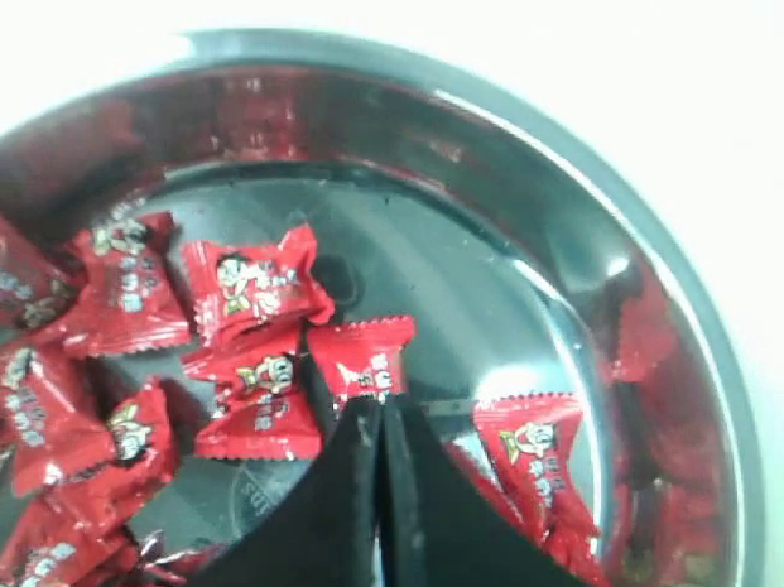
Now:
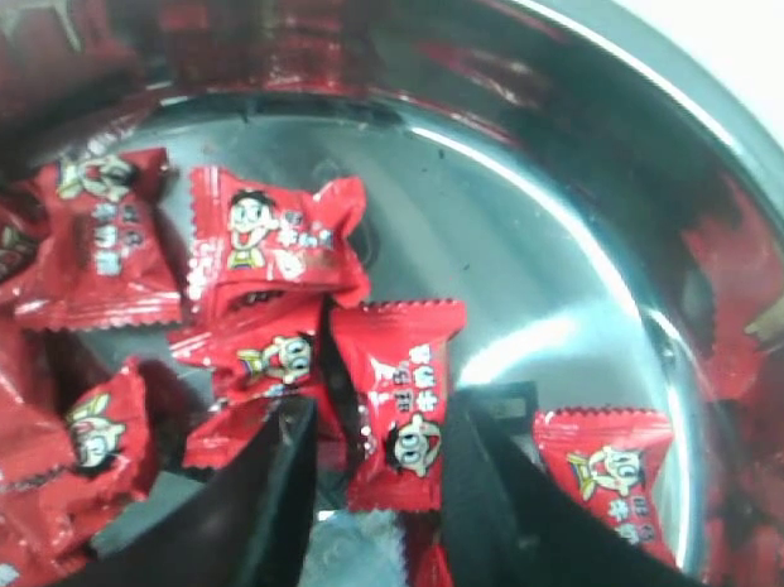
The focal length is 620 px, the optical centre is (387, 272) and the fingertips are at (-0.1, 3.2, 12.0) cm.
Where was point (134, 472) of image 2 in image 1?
[161, 461]
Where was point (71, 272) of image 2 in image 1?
[104, 311]
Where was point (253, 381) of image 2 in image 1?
[248, 392]
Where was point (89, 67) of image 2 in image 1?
[109, 153]
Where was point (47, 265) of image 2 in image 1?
[86, 307]
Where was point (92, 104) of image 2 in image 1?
[112, 180]
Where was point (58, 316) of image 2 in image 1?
[96, 345]
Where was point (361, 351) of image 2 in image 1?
[333, 362]
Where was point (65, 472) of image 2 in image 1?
[108, 465]
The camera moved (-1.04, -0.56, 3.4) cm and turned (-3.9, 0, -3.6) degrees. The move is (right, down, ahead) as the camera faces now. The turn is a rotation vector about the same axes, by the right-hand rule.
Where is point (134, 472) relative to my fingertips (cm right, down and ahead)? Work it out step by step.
In image 1: (161, 461)
Lens distortion: small
Corrected for the turn = (161, 461) rotated by (3.9, 0, 3.6) degrees = (155, 402)
Shift in y = 402 - 472 = -70 px
Pixels from centre = 402 - 272 = 130 px
Depth = (focal length · move down - pixels from centre · move ahead) / shift = (620 · (-0.56) - 130 · 3.4) / (-70) = (-347.2 - 442) / (-70) = -789.2 / (-70) = 11.3 cm
Right of the camera = (x - centre x) · depth / focal length = (134 - 387) · 11.3 / 620 = -4.6 cm
Down from the camera = (y - centre y) · depth / focal length = (472 - 272) · 11.3 / 620 = 3.6 cm
From the fingertips = (right, down, depth) - fingertips = (-4.6, 3.6, 11.3) - (-0.1, 3.2, 12.0) = (-4.5, 0.4, -0.7) cm
Between the fingers? maybe
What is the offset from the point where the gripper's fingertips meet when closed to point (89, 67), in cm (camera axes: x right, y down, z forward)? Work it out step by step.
In image 1: (109, 153)
Lens distortion: small
Corrected for the turn = (109, 153) rotated by (3.9, 0, 3.6) degrees = (114, 91)
Shift in x = 114 - 89 = 25 px
Pixels from centre = 114 - 387 = -273 px
Depth = (focal length · move right - pixels from centre · move ahead) / shift = (620 · (-1.04) - (-273) · 3.4) / 25 = (-644.8 - (-928.2)) / 25 = 283.4 / 25 = 11.3 cm
Right of the camera = (x - centre x) · depth / focal length = (89 - 387) · 11.3 / 620 = -5.4 cm
Down from the camera = (y - centre y) · depth / focal length = (67 - 272) · 11.3 / 620 = -3.7 cm
From the fingertips = (right, down, depth) - fingertips = (-5.4, -3.7, 11.3) - (-0.1, 3.2, 12.0) = (-5.3, -6.9, -0.7) cm
Between the fingers? no
